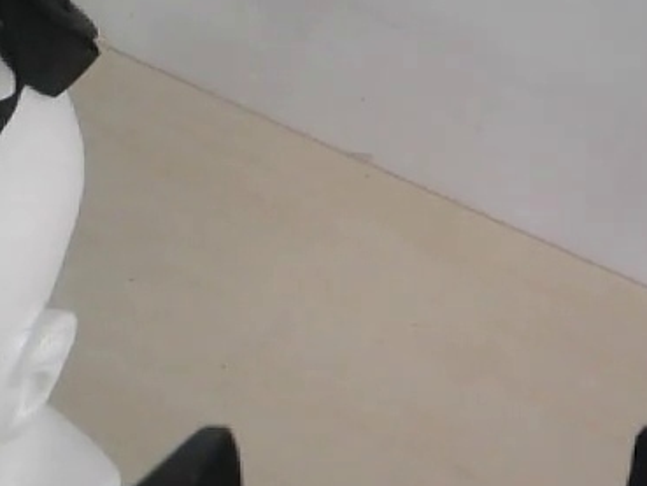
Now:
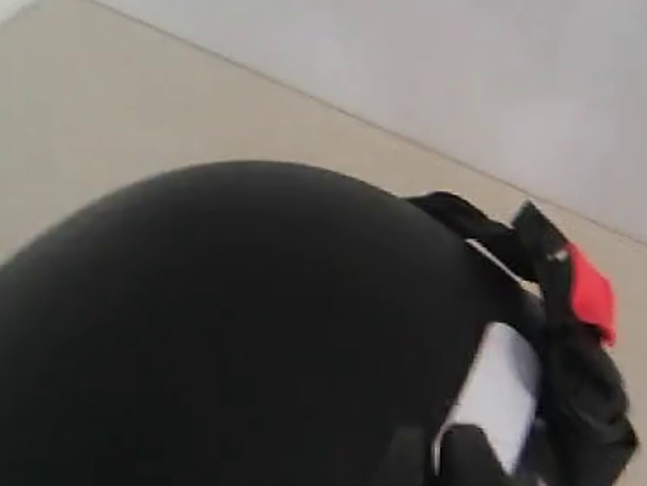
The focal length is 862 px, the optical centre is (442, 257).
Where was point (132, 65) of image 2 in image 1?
out of view
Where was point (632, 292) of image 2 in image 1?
[227, 166]
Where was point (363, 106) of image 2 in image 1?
out of view
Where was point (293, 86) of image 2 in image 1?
out of view
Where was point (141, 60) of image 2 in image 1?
out of view
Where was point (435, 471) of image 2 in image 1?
on the gripper
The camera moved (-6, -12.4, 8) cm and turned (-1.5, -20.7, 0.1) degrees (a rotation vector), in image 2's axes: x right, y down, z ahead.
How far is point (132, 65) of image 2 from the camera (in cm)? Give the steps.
Match in image 1: out of view, so can't triangulate
Depth by eye ≈ 82.2 cm
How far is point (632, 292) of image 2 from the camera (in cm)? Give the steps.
Match in image 1: (227, 166)
Lens distortion: small
Without the rotation = (227, 166) rotated by (1.5, 20.7, -0.1) degrees = (543, 145)
Shift in y = 145 − 292 = -147 px
Pixels from centre = 145 − 257 = -112 px
Depth = (focal length × move down − pixels from centre × move ahead) / shift = (862 × (-12.4) − (-112) × 8) / (-147) = (-10688.8 − (-896)) / (-147) = -9792.8 / (-147) = 66.6 cm
